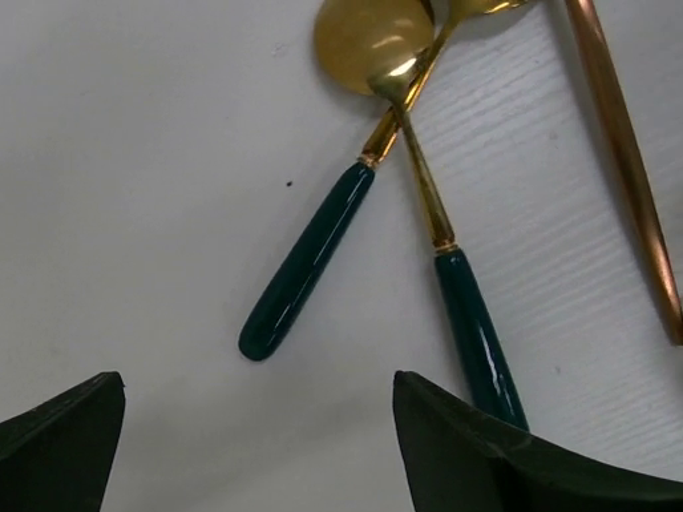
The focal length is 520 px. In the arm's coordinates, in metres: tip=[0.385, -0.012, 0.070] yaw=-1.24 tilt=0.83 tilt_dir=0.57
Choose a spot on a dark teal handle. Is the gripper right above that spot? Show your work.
Dark teal handle: pixel (285, 298)
Spot straight below the gripper: (295, 355)
Gap right in the picture ~ -0.002 m
Gap up in the picture ~ 0.023 m
Picture right, in the arm's axes = (cos(yaw), sin(yaw)) = (cos(-1.24), sin(-1.24)) = (0.325, -0.946)
Picture up, in the arm's axes = (-sin(yaw), cos(yaw)) = (0.946, 0.325)
Move = gap right * picture right + gap up * picture up = -0.002 * (0.325, -0.946) + 0.023 * (0.946, 0.325) = (0.021, 0.009) m
New position = tip + move = (0.385, -0.012) + (0.021, 0.009) = (0.406, -0.003) m
Distance to move = sqrt(0.021**2 + 0.009**2) = 0.023 m
Lined up (within 0.02 m)? 0.023 >= 0.02, so no
